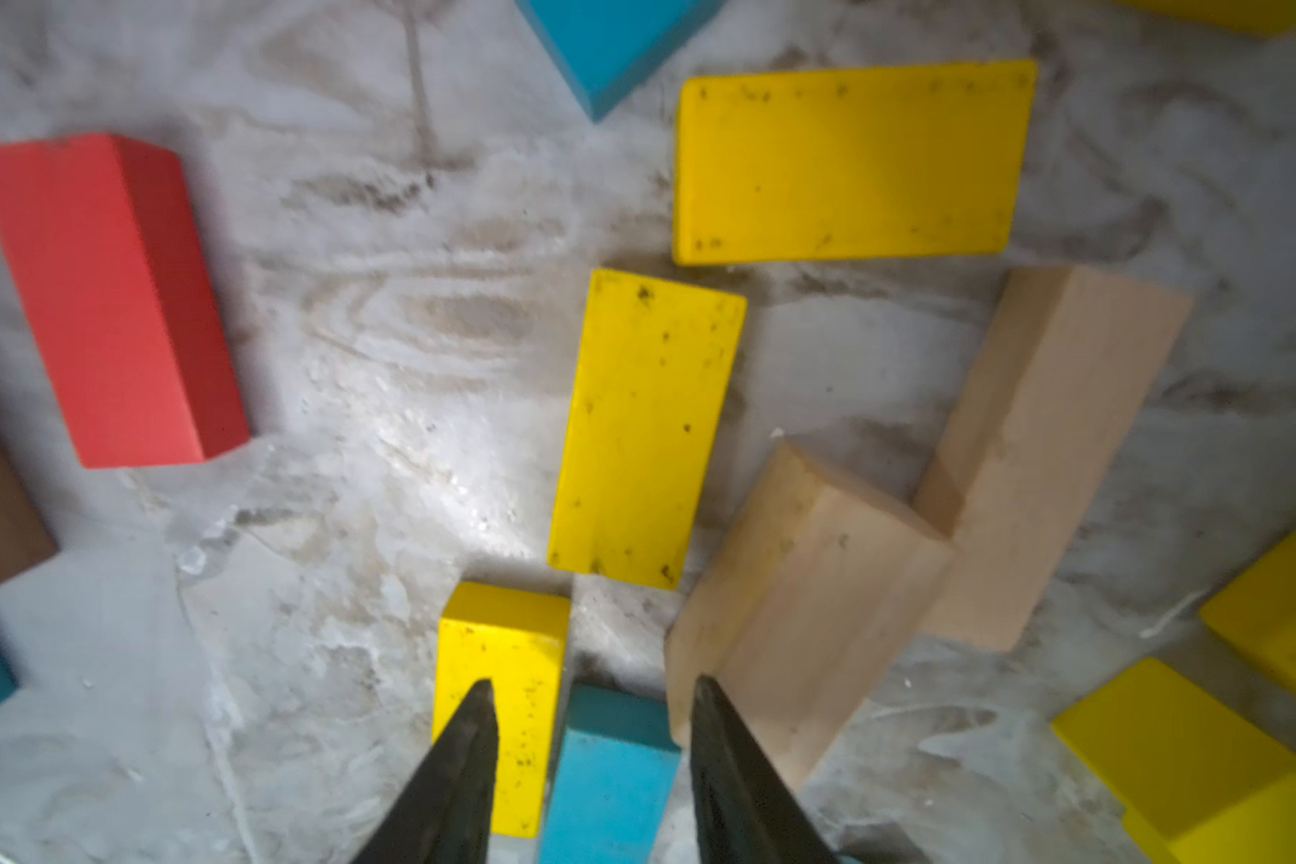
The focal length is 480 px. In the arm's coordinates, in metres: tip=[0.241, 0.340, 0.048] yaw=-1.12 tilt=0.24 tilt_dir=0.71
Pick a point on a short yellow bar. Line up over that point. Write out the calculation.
Short yellow bar: at (504, 644)
Where the gripper would land: (605, 610)
Error right in the picture ≈ -0.023 m
Error up in the picture ≈ 0.000 m
Picture right, in the arm's axes = (cos(yaw), sin(yaw)) = (cos(-1.12), sin(-1.12)) = (0.436, -0.900)
Picture up, in the arm's axes = (-sin(yaw), cos(yaw)) = (0.900, 0.436)
Move = error right × picture right + error up × picture up = -0.023 × (0.436, -0.900) + 0.000 × (0.900, 0.436) = (-0.010, 0.021) m
New position = tip + move = (0.241, 0.340) + (-0.010, 0.021) = (0.231, 0.361) m
Distance to move = √((-0.010)² + 0.021²) = 0.023 m
Lined up to begin with (within 0.02 m)? 0.023 ≥ 0.02, so no
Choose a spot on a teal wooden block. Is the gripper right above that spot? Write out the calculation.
Teal wooden block: at (609, 754)
Where the gripper would land: (605, 610)
Error right in the picture ≈ 0.002 m
Error up in the picture ≈ -0.030 m
Picture right, in the arm's axes = (cos(yaw), sin(yaw)) = (cos(-1.12), sin(-1.12)) = (0.436, -0.900)
Picture up, in the arm's axes = (-sin(yaw), cos(yaw)) = (0.900, 0.436)
Move = error right × picture right + error up × picture up = 0.002 × (0.436, -0.900) + (-0.030) × (0.900, 0.436) = (-0.026, -0.015) m
New position = tip + move = (0.241, 0.340) + (-0.026, -0.015) = (0.215, 0.325) m
Distance to move = √((-0.026)² + (-0.015)²) = 0.030 m
Lined up (within 0.02 m)? 0.030 ≥ 0.02, so no
